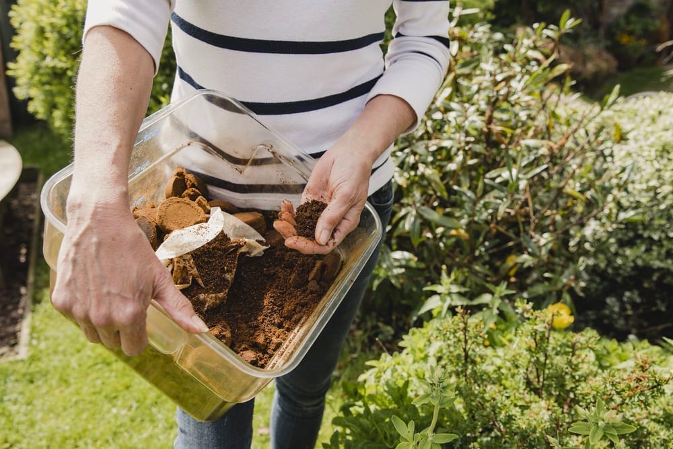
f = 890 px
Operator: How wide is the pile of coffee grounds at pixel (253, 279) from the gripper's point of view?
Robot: 19.2 cm
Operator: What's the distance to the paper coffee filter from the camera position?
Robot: 99.7 cm
